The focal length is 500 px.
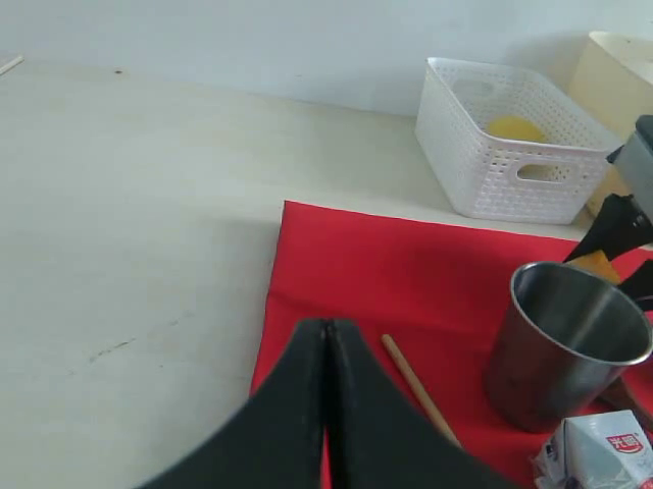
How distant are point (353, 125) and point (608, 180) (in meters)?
0.288

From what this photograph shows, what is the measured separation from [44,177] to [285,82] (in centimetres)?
31.8

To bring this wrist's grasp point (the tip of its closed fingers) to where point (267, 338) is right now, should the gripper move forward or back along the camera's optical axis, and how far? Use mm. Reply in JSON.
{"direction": "forward", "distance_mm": 194}

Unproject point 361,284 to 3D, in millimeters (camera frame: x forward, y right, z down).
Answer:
(375, 28, 47)

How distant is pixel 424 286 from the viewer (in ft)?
1.271

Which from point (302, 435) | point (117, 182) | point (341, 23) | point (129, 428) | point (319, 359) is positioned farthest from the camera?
point (341, 23)

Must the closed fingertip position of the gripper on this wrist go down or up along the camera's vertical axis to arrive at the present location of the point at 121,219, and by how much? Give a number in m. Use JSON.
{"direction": "up", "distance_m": 0.034}

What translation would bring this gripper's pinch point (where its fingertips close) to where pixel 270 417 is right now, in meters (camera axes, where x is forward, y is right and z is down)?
(-0.044, -0.010, -0.003)

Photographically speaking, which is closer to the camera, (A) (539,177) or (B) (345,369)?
(B) (345,369)

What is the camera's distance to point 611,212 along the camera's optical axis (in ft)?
1.167

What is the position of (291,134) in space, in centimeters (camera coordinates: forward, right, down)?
(58.3, -3.9, -10.1)

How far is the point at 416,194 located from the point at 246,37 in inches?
11.63

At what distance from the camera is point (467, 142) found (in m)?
0.468

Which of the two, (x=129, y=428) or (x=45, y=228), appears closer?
(x=129, y=428)

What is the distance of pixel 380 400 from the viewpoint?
8.1 centimetres

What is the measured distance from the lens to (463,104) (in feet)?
2.084

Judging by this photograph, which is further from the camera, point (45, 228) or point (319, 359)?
point (45, 228)

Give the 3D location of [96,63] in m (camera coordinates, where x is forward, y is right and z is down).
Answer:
(0.648, -0.292, -0.203)

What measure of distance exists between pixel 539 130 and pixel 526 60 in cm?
10.8

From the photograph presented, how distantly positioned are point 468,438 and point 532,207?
267 millimetres

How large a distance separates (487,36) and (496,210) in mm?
249

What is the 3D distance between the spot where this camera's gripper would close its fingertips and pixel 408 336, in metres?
0.241

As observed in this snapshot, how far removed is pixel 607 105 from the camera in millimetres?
536

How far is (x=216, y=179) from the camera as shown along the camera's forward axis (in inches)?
19.04

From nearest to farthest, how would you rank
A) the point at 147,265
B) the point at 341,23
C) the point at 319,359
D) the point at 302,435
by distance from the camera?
the point at 302,435 → the point at 319,359 → the point at 147,265 → the point at 341,23

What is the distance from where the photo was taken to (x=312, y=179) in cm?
50.9

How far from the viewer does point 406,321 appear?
0.358 metres
